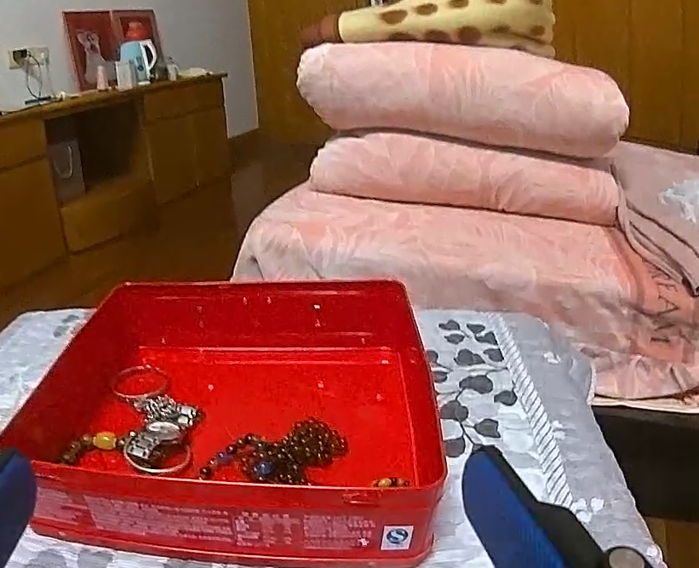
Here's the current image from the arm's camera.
**The spot at pixel x=156, y=143 or the spot at pixel x=120, y=540, farther from camera?**
The spot at pixel x=156, y=143 is the farther one.

**What's farther from the viewpoint: the spot at pixel x=2, y=339 or the red tin box at x=232, y=531?**
It's the spot at pixel x=2, y=339.

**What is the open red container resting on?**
The red container is on a grey and white cloth with a leaf pattern.

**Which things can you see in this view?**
You can see a red box holding beads, a watch and bangles, a patterned grey and white cloth, a stack of pink bedding with a spotted roll on top, and wooden furniture with a kettle on it.

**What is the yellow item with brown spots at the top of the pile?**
A rolled or folded blanket.

**distance camera the spot at pixel x=646, y=458
Answer in centimetres.**
Estimated at 75.6 centimetres.

